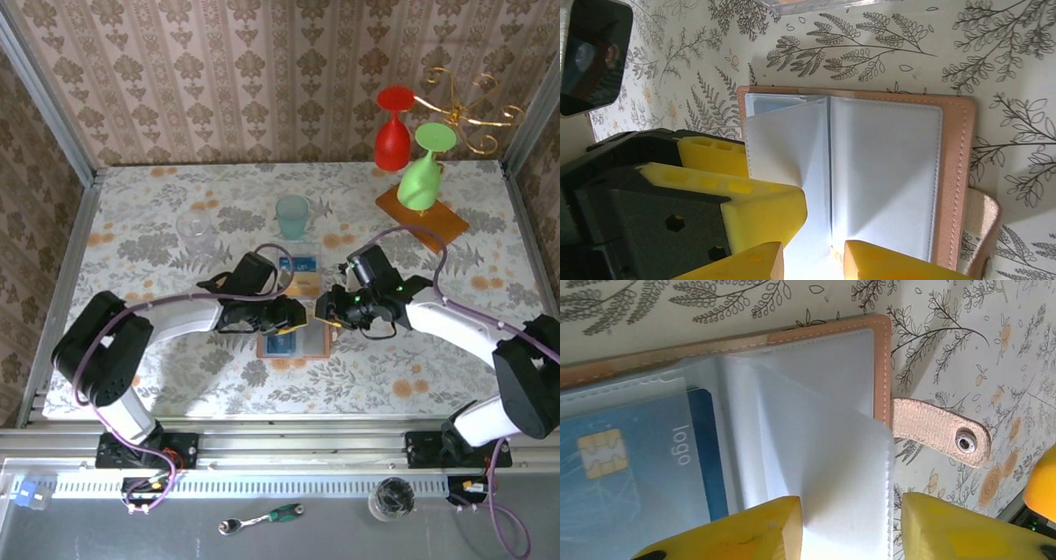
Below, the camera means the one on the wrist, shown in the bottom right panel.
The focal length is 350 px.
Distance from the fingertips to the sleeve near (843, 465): 17 millimeters.
